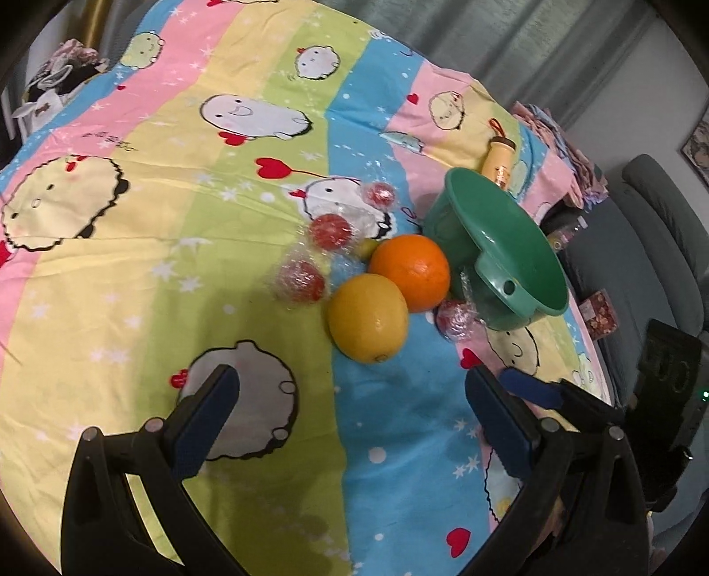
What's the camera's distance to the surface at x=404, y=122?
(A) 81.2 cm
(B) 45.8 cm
(B)
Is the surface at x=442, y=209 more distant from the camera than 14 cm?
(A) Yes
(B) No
(A)
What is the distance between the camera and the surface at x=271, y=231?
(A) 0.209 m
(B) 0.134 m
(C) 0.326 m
(A)
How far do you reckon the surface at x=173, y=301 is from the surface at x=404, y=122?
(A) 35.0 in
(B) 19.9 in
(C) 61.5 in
(B)
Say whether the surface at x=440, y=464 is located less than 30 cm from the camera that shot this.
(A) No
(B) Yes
(B)
